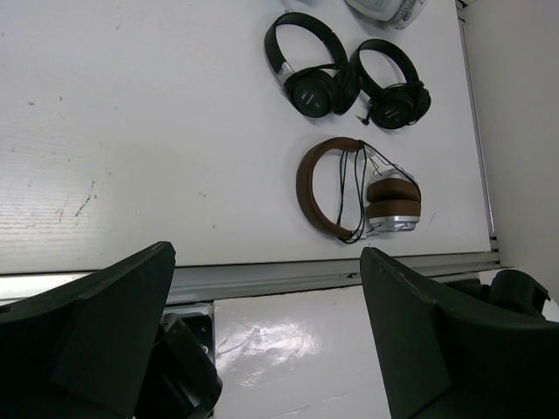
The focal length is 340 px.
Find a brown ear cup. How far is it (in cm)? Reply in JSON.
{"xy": [387, 189], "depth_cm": 53.4}
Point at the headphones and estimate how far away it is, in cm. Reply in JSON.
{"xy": [398, 105], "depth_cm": 57.9}
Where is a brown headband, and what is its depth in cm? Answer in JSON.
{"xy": [341, 143], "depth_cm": 51.5}
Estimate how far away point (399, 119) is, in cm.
59.8
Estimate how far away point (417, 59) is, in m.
0.738
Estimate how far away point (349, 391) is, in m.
0.485
